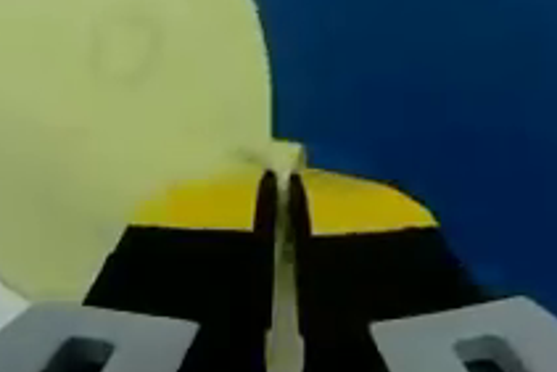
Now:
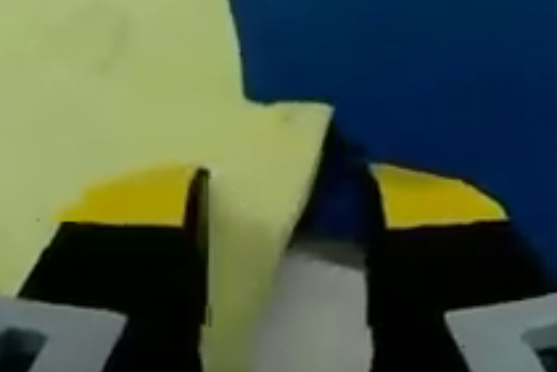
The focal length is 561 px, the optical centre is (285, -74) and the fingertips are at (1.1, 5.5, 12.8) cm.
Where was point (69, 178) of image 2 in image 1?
[107, 180]
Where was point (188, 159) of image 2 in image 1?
[249, 167]
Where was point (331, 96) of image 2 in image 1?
[331, 130]
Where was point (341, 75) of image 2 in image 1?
[363, 103]
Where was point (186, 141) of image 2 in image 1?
[213, 156]
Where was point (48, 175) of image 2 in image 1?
[78, 176]
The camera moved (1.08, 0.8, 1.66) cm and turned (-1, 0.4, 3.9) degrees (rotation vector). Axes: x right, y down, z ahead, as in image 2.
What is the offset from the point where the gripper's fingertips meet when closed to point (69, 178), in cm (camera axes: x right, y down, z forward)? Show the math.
Match in image 1: (107, 180)
Lens distortion: too large to triangulate
Estimated depth ≈ 14.9 cm
Right of the camera ≈ -6.5 cm
Down from the camera ≈ 7.7 cm
Offset = (right, down, depth) − fingertips = (-6.5, 7.7, 14.9) − (1.1, 5.5, 12.8) = (-7.6, 2.2, 2.1) cm
Between the fingers? no
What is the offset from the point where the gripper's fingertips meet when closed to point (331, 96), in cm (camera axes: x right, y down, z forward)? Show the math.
Match in image 1: (331, 130)
Lens distortion: too large to triangulate
Estimated depth ≈ 15.0 cm
Right of the camera ≈ 1.3 cm
Down from the camera ≈ 4.7 cm
Offset = (right, down, depth) − fingertips = (1.3, 4.7, 15.0) − (1.1, 5.5, 12.8) = (0.2, -0.8, 2.2) cm
Between the fingers? no
